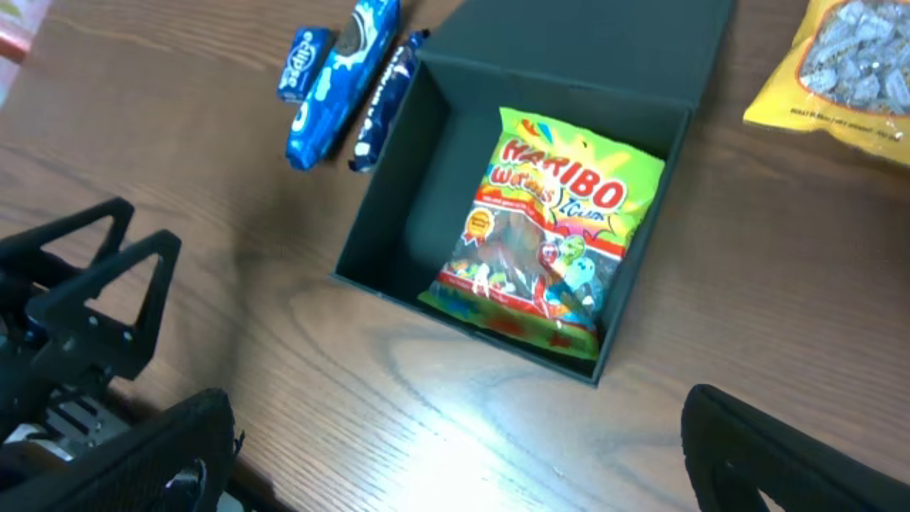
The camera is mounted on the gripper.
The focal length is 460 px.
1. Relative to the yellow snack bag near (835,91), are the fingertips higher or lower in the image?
lower
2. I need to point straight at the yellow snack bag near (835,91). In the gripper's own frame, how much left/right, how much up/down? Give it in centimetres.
25.4 cm to the right, 4.3 cm up
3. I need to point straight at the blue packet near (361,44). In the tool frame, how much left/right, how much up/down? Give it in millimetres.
85 mm to the left, 71 mm up
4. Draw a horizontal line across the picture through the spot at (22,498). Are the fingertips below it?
no
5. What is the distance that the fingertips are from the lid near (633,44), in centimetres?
31.8 cm
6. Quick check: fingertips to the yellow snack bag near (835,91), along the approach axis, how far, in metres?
0.251 m
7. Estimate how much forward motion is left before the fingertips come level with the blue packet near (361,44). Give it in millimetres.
394 mm
